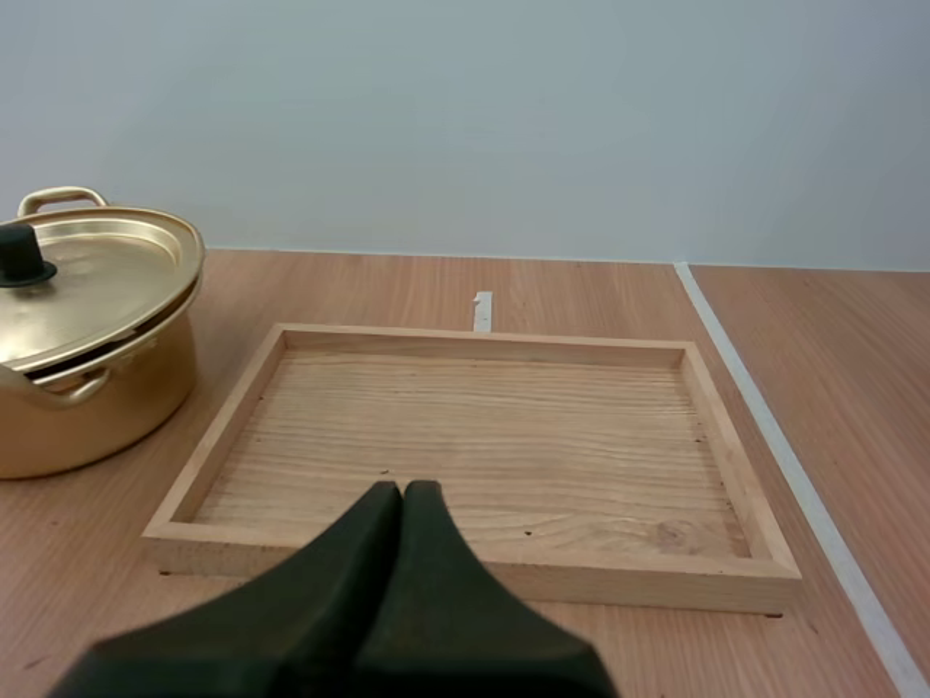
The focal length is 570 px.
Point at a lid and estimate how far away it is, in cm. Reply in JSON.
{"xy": [98, 269], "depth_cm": 30.1}
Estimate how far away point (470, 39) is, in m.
0.39
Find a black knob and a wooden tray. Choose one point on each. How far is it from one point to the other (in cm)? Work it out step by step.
Black knob: at (23, 268), depth ~ 27.8 cm
Wooden tray: at (592, 468), depth ~ 28.1 cm
Offset in the image plane ~ 29.9 cm
Depth offset = 28.1 - 27.8 = 0.3 cm
Total distance = sqrt(offset in the image plane**2 + depth offset**2) = sqrt(29.9**2 + 0.3**2) = 29.9 cm
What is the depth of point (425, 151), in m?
0.44
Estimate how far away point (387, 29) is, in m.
0.39
